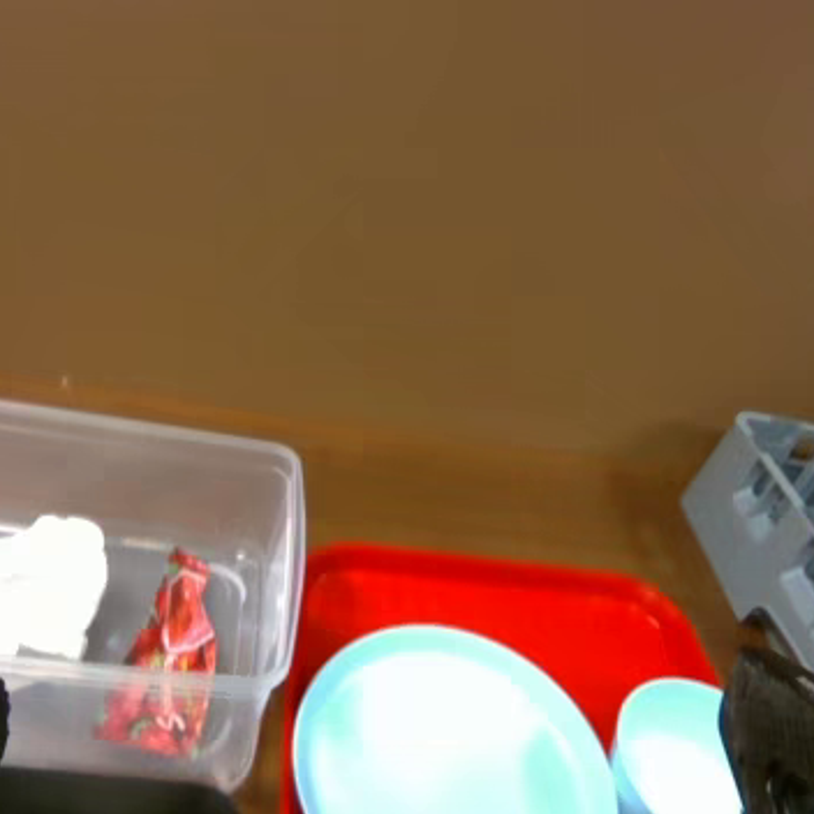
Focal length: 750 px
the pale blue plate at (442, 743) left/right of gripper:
Right
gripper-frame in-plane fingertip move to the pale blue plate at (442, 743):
46 millimetres to the right and 297 millimetres down
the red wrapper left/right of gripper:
Left
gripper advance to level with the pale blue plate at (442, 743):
244 millimetres
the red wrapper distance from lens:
351 millimetres
